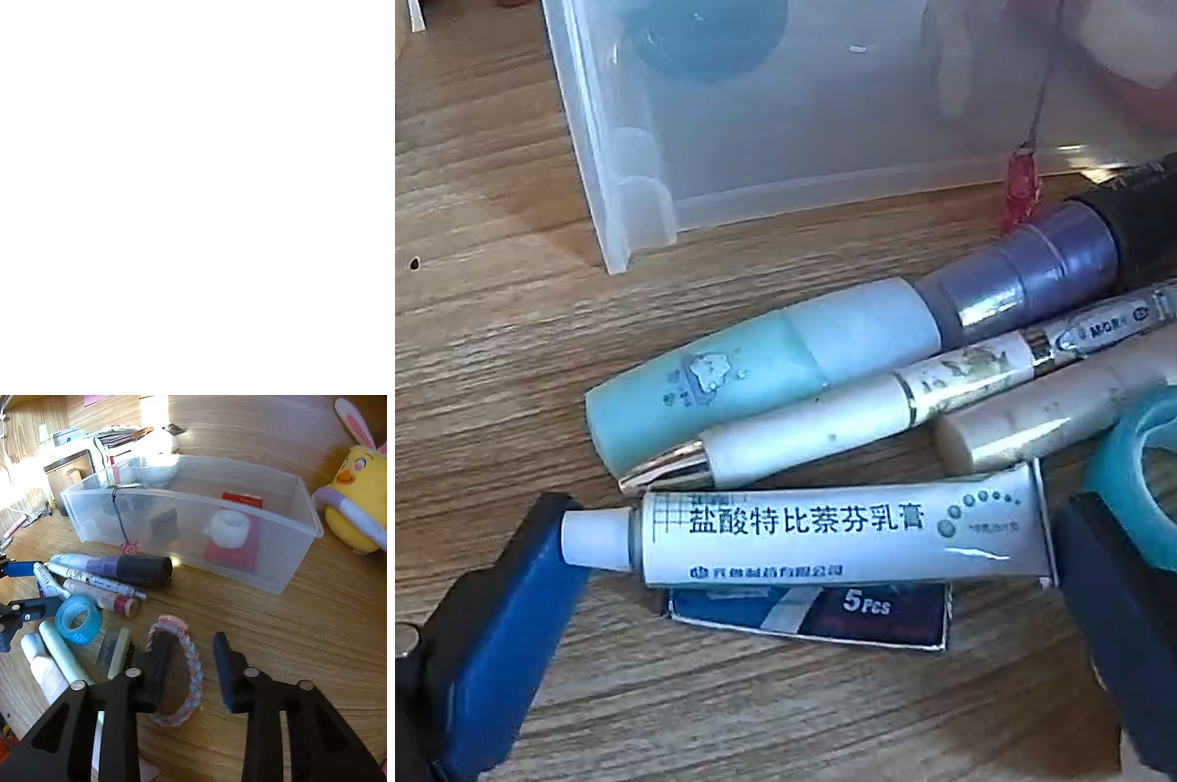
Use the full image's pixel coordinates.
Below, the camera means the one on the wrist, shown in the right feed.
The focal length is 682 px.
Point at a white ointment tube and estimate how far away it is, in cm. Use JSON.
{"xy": [823, 526], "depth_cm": 10.2}
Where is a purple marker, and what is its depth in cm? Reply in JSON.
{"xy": [1044, 271], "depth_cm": 14.0}
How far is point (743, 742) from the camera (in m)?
0.10
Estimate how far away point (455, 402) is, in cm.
13.3
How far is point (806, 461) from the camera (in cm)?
11.9
